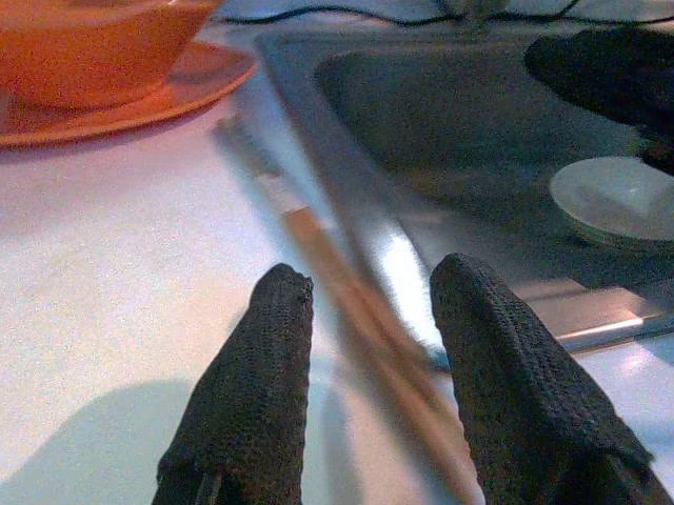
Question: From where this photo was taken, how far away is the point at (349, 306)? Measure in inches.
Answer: around 5.8 inches

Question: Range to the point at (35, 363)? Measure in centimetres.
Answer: around 12.4 centimetres

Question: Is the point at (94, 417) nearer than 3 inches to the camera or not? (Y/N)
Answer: N

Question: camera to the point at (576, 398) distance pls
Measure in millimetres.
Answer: around 60 millimetres

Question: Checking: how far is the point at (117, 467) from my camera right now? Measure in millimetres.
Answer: around 103 millimetres

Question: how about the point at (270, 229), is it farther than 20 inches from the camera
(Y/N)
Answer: N

